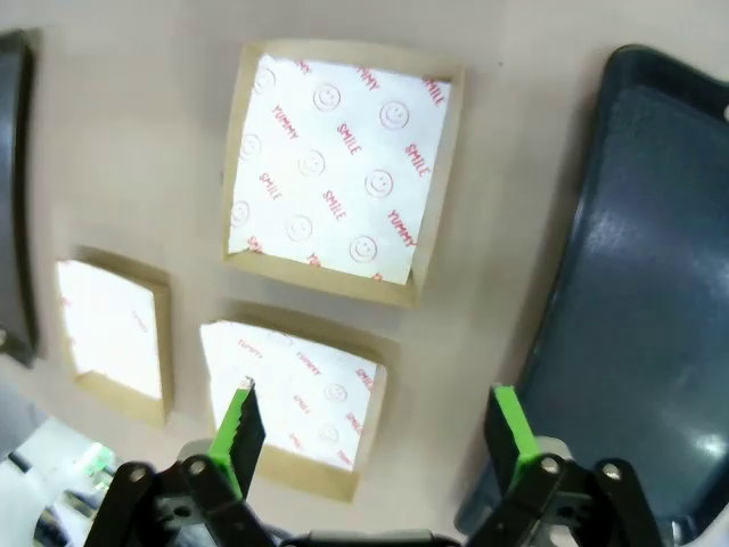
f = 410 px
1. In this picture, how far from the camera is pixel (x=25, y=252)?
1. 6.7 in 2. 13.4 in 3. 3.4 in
2.
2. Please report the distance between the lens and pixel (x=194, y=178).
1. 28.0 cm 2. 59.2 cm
1.
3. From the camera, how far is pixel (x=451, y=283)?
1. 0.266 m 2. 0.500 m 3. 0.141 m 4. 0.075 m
1.
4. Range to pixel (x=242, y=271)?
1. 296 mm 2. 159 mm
1.
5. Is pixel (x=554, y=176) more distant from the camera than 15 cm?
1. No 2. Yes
2.
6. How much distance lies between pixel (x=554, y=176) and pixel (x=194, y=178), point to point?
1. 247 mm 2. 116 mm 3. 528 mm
1.
